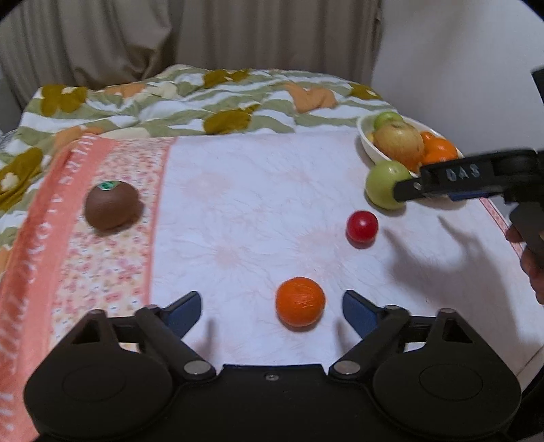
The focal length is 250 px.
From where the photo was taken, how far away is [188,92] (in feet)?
2.874

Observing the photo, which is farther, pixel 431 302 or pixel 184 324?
pixel 431 302

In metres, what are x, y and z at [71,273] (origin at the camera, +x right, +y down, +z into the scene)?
(-0.198, 0.036, 0.191)

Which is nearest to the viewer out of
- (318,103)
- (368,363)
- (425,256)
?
(368,363)

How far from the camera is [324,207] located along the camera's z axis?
263 mm

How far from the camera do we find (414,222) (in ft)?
0.854

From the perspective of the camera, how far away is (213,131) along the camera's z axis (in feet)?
2.204

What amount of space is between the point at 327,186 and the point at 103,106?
917 mm

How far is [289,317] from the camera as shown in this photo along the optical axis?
17.2cm

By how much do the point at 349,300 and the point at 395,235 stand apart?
145 mm

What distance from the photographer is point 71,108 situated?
0.639 meters

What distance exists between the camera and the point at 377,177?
0.248 meters

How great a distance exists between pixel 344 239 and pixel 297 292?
0.299 feet

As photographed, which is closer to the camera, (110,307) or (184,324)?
(184,324)

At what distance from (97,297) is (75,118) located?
34.94 inches

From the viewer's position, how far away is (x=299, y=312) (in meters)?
0.169

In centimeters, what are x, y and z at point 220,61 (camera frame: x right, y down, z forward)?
(-29.2, -97.4, 114.3)

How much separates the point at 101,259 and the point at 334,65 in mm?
1585

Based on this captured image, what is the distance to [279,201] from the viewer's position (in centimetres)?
26.4

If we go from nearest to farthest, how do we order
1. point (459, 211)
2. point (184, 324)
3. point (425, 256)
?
point (184, 324) < point (425, 256) < point (459, 211)

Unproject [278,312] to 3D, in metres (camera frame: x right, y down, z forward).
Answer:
(0.004, 0.054, 0.176)

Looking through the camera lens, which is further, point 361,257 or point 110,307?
point 361,257

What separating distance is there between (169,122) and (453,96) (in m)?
1.059
